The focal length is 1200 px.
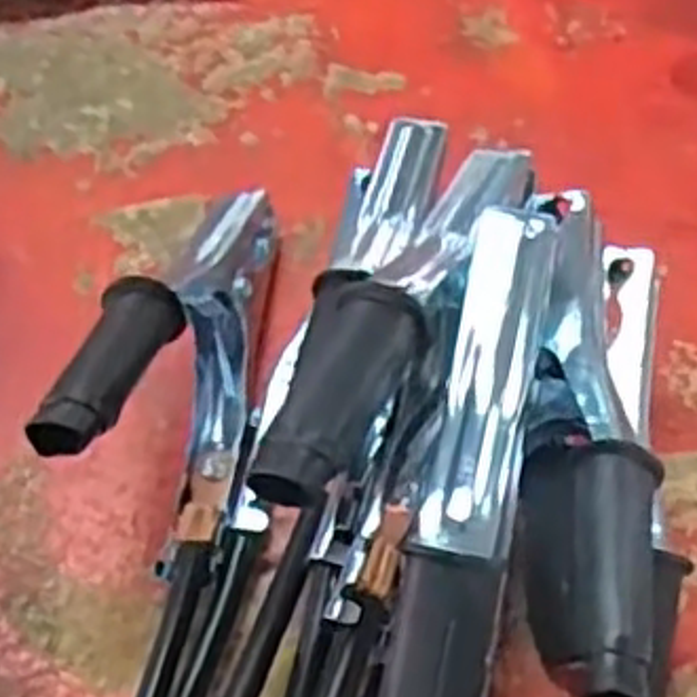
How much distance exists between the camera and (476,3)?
1.611 ft

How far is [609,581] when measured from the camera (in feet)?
0.874

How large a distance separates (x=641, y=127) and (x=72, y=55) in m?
0.218

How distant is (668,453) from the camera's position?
0.382 m

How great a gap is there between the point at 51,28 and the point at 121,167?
77 mm

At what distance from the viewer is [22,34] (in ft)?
1.576

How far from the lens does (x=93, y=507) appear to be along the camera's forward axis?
0.369 meters

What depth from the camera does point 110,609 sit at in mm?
351

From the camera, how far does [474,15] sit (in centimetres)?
48.7

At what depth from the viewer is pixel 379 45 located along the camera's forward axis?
477mm

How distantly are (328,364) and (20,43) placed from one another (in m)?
0.264

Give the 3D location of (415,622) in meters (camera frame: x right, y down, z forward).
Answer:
(0.014, 0.059, 0.256)

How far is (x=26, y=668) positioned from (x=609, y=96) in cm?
29.4

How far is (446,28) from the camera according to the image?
1.585ft

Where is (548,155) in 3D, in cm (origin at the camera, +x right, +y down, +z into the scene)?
(7.3, -7.0, 45.0)

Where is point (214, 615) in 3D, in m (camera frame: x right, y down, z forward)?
(-0.038, 0.076, 0.337)
